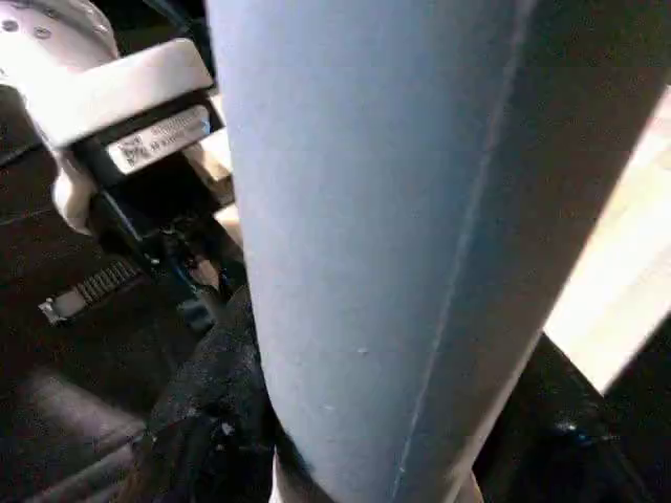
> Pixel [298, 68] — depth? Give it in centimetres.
I'd say 4.0 cm.
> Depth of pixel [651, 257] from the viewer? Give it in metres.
About 0.206 m from the camera.
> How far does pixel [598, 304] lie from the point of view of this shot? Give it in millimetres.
201 mm from the camera.
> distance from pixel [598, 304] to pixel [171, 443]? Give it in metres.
Roughly 0.206 m.
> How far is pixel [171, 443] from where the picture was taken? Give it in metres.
Maybe 0.062 m.
